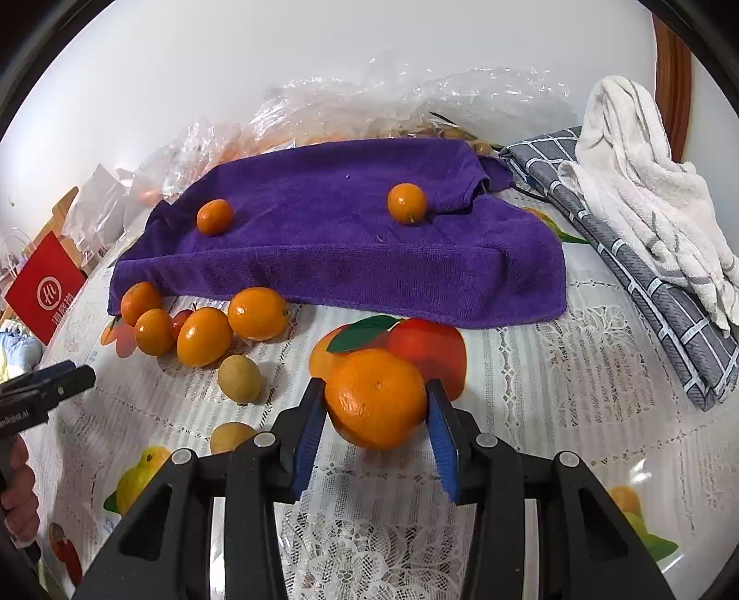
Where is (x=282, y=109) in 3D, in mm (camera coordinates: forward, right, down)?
(312, -132, -292)

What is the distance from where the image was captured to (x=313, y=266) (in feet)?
0.515

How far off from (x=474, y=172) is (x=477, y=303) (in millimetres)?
125

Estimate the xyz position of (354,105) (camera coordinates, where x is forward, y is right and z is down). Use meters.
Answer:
(0.302, -0.027, -0.277)

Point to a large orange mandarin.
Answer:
(375,398)

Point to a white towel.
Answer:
(647, 184)

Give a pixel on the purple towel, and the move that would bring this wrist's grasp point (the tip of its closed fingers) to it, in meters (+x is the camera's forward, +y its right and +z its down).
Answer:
[342,258], offset (0.022, -0.019, -0.067)

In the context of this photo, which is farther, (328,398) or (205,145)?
(205,145)

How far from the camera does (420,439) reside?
0.387 ft

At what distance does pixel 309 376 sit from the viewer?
0.145 meters

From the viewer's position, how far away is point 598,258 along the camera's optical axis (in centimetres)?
17.6

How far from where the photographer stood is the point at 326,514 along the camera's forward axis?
98 mm

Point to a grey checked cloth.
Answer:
[632,267]

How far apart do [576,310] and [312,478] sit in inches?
7.02

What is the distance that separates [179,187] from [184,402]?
1.187ft

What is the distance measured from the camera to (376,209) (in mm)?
229

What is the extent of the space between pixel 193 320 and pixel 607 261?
293 mm

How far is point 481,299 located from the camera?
0.143 metres

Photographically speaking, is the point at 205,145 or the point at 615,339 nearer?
the point at 615,339

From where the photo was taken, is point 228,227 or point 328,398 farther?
point 228,227

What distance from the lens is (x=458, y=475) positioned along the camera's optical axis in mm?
63
